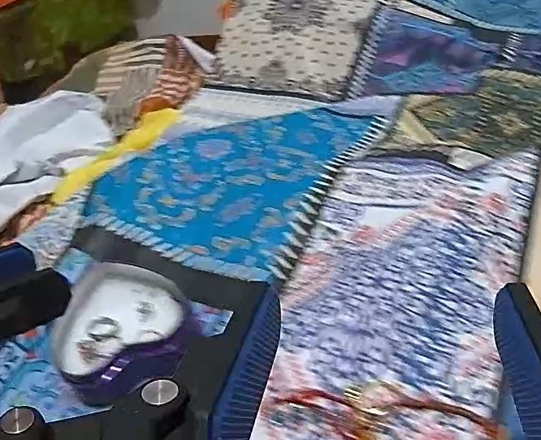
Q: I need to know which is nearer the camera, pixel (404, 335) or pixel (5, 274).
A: Pixel (5, 274)
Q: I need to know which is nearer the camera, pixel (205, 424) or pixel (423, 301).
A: Pixel (205, 424)
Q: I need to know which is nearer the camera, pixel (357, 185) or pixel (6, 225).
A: Pixel (357, 185)
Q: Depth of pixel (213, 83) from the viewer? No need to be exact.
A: 729 mm
